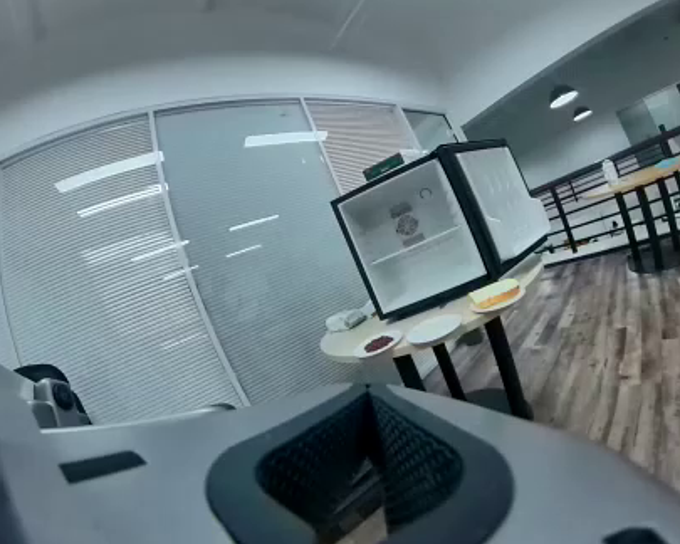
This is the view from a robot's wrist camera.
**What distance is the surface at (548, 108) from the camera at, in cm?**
The surface at (548, 108) sits about 269.4 centimetres away.

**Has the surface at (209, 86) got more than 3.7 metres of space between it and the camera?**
No.

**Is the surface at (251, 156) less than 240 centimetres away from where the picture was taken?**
Yes.

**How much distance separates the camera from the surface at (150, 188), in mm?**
Around 1273 millimetres.

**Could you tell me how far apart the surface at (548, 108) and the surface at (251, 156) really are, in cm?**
They're about 426.0 centimetres apart.

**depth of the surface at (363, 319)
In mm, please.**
It's roughly 1139 millimetres from the lens.

